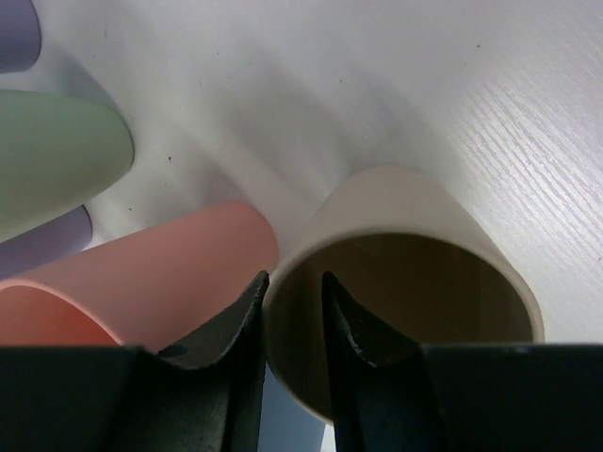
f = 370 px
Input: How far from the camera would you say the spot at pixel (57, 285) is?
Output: 11.8 centimeters
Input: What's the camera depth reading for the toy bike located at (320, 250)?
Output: not visible
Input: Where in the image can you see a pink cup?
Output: (141, 273)
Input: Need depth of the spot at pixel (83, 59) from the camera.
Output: 23.5 centimeters
